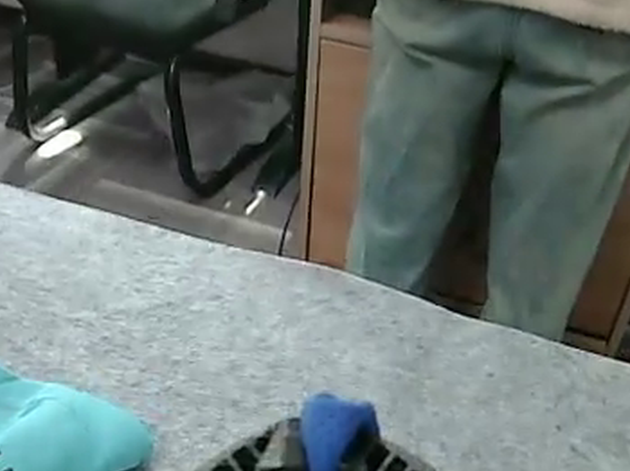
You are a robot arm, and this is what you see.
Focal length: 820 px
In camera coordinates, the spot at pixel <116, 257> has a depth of 497 mm.
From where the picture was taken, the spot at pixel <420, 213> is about 1034 mm away.
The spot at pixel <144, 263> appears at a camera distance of 496 mm.
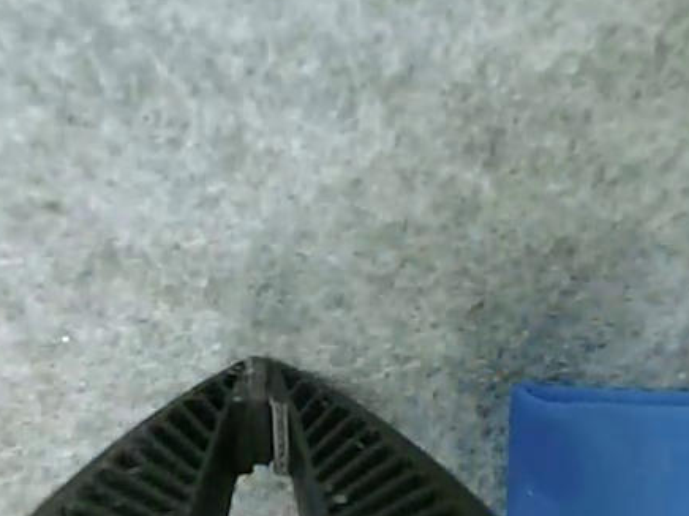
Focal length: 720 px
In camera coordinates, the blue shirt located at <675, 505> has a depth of 126 mm.
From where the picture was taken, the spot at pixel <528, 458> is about 124 mm away.
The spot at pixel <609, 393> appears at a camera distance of 123 mm.
